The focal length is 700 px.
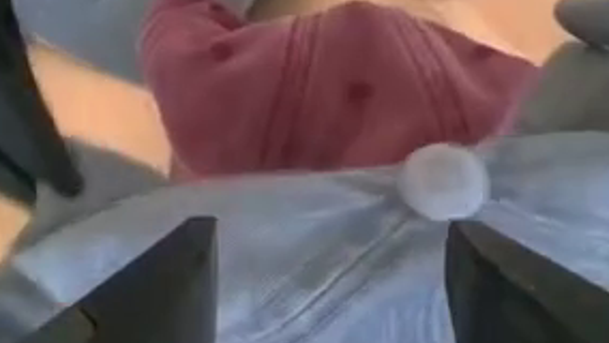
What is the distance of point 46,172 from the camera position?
0.184 meters

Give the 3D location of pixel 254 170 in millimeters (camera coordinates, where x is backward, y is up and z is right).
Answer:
(-306, 1, -22)

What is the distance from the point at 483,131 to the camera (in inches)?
11.28

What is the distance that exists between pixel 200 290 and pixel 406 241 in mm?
85

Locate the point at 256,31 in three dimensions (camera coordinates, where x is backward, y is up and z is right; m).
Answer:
(-0.298, 0.060, -0.021)

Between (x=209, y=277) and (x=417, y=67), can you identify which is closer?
(x=209, y=277)

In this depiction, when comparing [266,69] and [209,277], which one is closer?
[209,277]

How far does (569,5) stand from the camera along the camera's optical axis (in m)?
0.230

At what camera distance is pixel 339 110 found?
0.301 meters

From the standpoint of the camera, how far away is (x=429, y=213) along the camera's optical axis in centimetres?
16.3

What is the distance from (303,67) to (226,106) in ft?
0.120

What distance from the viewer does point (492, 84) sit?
293mm

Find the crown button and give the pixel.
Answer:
(442, 179)

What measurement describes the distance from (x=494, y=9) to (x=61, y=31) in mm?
251

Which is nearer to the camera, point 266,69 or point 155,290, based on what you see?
point 155,290

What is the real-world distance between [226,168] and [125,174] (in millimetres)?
112

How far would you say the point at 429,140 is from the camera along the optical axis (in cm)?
28.7

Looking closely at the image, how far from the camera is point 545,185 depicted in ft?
0.605
